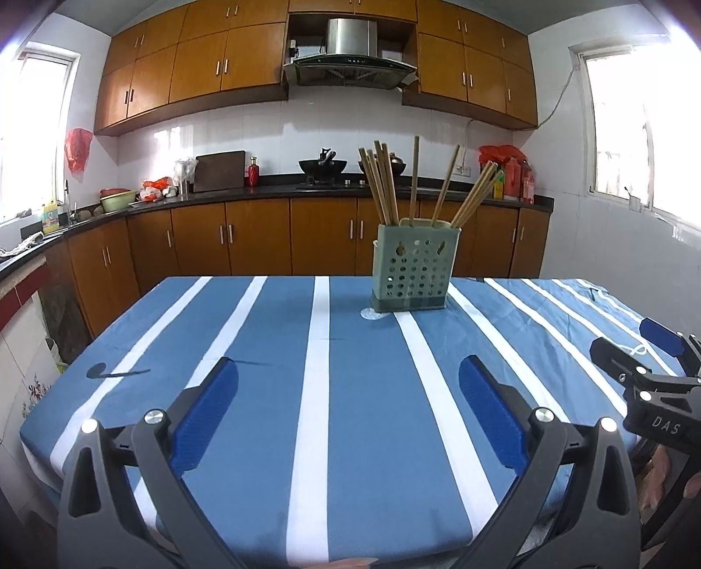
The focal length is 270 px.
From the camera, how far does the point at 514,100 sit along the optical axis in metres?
1.448

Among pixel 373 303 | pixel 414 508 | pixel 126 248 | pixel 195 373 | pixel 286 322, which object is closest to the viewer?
pixel 414 508

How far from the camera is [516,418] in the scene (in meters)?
0.066

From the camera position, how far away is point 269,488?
157mm

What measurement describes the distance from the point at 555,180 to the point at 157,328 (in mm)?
2400

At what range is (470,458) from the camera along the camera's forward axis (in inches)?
7.15

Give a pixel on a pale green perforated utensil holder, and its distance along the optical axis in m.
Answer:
(415,267), 0.412 m

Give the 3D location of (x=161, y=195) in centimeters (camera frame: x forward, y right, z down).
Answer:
(162.9, -146.8, -69.8)

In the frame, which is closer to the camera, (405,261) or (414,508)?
(414,508)

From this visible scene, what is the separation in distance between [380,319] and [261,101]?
198.3 centimetres

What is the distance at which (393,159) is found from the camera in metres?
1.585

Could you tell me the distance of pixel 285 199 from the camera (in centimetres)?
140.5

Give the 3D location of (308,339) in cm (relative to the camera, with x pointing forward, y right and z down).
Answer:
(35.6, -5.6, 7.2)

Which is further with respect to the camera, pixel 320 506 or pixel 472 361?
pixel 320 506

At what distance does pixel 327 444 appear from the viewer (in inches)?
8.03

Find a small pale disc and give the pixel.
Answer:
(373, 313)

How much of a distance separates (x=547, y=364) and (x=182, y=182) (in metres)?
2.257

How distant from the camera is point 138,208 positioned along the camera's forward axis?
1292 millimetres

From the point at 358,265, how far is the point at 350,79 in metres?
1.346
